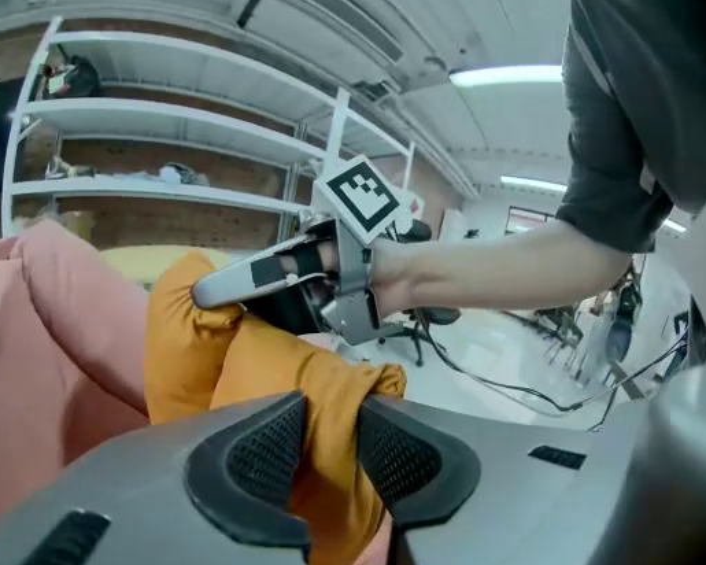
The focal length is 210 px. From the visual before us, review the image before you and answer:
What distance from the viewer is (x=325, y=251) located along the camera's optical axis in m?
0.172

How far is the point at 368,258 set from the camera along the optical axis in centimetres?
16.9

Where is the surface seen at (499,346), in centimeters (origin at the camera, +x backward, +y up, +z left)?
(-255.0, -84.9, -204.8)

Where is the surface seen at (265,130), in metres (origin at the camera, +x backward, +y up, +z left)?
(-1.044, 0.937, 0.505)

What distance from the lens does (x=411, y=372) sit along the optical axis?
63.68 inches

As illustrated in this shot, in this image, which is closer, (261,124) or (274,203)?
(274,203)

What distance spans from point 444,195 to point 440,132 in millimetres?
1526

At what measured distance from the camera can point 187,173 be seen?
865 mm

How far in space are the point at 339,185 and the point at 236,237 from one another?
74.86 inches

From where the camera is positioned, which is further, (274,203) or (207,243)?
(207,243)

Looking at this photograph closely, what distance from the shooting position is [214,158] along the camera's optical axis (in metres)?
1.364

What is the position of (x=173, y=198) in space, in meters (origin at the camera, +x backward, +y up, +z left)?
(-1.228, 0.696, 1.389)

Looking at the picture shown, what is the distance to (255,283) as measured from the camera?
0.150 m

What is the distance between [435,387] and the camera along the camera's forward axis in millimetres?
1499

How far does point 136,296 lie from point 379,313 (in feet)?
1.259

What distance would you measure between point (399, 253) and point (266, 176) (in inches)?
78.99

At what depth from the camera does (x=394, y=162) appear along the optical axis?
2896 millimetres

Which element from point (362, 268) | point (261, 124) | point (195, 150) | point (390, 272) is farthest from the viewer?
point (261, 124)

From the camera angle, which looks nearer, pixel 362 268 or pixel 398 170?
pixel 362 268

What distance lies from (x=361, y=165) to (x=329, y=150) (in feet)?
5.014

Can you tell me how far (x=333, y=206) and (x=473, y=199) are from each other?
616.9 cm

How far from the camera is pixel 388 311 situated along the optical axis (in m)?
0.212

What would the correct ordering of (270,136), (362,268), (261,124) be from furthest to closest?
1. (261,124)
2. (270,136)
3. (362,268)
